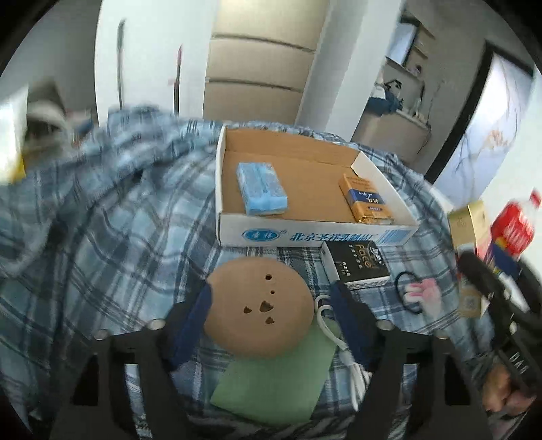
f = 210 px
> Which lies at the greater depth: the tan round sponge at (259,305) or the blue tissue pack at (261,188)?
The blue tissue pack, it's more distant.
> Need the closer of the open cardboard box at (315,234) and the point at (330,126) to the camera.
The open cardboard box at (315,234) is nearer the lens.
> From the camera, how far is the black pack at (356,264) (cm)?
Depth: 17.8cm.
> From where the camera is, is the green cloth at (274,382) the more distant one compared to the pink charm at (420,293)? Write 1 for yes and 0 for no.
0
